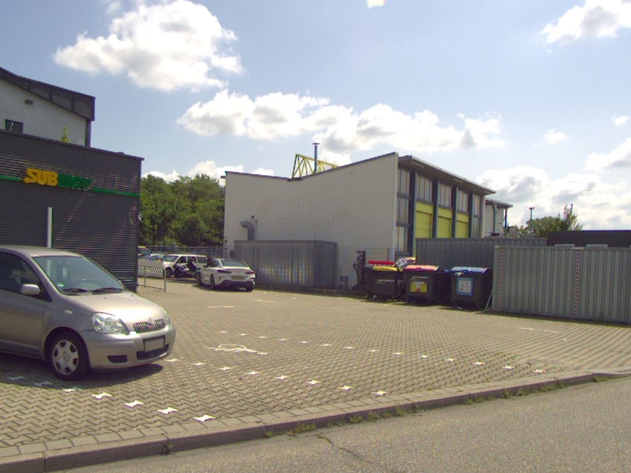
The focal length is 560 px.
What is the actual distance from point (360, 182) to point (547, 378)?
2055 centimetres

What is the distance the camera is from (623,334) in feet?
46.9

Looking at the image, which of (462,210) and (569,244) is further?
(462,210)

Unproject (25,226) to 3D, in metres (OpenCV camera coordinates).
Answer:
(-9.03, -0.31, 16.48)

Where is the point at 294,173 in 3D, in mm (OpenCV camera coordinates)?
(-1243, -3313, 30685)

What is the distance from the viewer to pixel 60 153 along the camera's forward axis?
57.1 feet

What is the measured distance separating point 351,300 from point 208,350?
11871 mm

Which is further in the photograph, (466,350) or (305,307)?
(305,307)

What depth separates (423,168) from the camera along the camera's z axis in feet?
101

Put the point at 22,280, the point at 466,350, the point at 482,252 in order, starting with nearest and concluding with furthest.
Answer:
the point at 22,280 → the point at 466,350 → the point at 482,252

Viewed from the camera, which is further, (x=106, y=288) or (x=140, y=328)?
(x=106, y=288)

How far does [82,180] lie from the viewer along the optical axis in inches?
710

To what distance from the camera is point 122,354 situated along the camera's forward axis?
6235 mm

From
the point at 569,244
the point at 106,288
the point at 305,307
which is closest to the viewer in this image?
the point at 106,288

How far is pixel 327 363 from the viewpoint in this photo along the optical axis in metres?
7.92

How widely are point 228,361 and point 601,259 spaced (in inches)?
578

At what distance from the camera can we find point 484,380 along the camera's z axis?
748cm

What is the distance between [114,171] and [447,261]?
13610 millimetres

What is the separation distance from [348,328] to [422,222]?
2076 centimetres

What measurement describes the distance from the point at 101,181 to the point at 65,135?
6.37 ft

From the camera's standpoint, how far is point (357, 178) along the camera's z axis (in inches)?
1117

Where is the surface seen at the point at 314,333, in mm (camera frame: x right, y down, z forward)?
(-29, 1810, 10774)

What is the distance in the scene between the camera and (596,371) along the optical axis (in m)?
9.03
